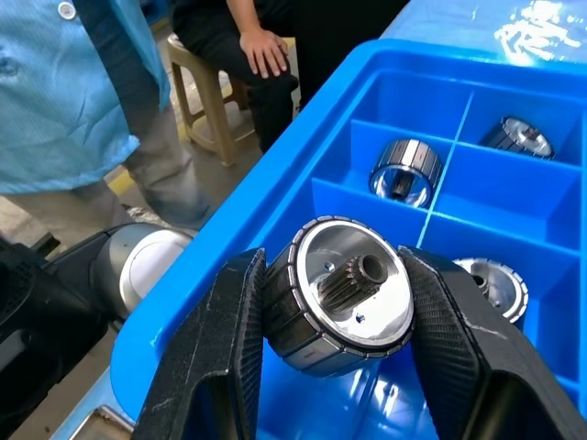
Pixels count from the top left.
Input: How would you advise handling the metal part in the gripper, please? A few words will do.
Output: Grip firmly by its outer sides.
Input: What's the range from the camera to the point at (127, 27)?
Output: 0.53 metres
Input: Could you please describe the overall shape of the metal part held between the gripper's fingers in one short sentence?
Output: It is a short, hollow cylinder with a small ridged shaft in its centre.
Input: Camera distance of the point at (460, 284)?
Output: 0.07 metres
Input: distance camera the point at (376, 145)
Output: 0.19 metres
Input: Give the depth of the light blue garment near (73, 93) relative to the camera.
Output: 0.49 metres
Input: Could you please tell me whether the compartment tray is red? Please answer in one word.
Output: No
